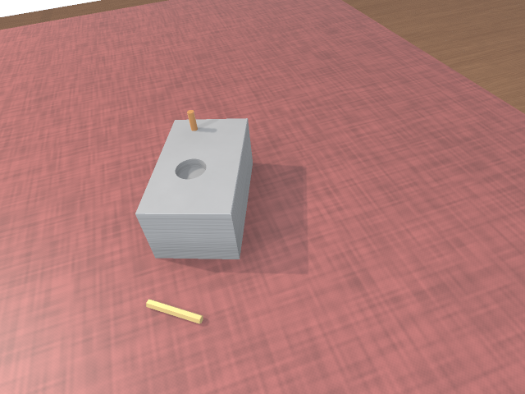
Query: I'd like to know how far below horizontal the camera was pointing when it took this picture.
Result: Approximately 45°.
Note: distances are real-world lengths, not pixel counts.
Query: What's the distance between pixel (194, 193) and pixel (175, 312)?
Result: Approximately 9.4 centimetres.
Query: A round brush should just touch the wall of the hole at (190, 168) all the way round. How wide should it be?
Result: Approximately 2.8 centimetres.
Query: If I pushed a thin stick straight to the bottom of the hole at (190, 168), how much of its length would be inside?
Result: Approximately 0.9 centimetres.
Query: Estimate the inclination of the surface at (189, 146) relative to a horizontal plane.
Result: Approximately 0°.
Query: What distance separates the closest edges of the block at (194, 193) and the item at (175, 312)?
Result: Approximately 4.3 centimetres.
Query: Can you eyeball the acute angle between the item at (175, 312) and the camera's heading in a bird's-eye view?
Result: Approximately 67°.
